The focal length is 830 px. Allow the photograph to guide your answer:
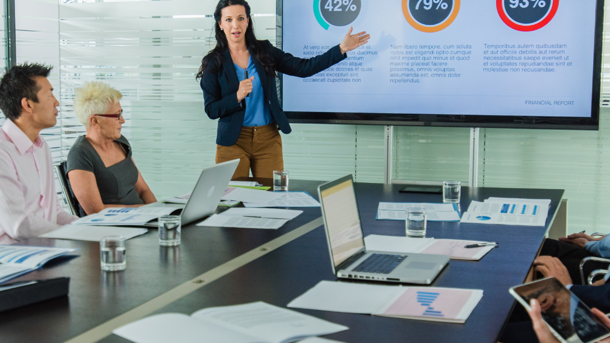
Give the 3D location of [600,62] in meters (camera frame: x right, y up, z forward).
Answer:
(1.78, 0.66, 5.25)

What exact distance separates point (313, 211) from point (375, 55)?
7.77 ft

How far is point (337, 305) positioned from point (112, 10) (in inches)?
188

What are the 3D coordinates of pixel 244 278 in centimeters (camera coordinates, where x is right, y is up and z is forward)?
(-16, -29, 220)

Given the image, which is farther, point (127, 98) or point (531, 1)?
point (127, 98)

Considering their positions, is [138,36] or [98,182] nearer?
[98,182]

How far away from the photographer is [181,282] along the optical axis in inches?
84.4

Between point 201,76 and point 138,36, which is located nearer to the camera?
point 201,76

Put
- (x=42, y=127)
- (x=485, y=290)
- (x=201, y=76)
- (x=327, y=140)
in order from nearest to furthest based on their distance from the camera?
(x=485, y=290)
(x=42, y=127)
(x=201, y=76)
(x=327, y=140)

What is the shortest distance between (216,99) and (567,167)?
237 cm

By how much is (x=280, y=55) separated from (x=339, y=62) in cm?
52

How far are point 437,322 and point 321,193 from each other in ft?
1.68

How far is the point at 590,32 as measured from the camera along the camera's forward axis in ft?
17.2

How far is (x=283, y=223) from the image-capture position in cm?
306

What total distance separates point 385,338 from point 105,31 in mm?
5056

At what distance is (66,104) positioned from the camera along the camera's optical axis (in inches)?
246

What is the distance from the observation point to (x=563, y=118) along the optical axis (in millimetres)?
5336

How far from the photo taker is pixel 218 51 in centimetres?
497

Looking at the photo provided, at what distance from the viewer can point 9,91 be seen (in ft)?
10.9

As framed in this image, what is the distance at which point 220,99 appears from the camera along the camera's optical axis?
4.99 metres

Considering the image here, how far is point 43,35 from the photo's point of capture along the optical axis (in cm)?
596

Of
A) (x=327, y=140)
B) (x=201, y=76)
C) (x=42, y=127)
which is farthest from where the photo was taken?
(x=327, y=140)

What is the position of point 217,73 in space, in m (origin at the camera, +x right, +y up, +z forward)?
(-0.53, 0.59, 4.95)
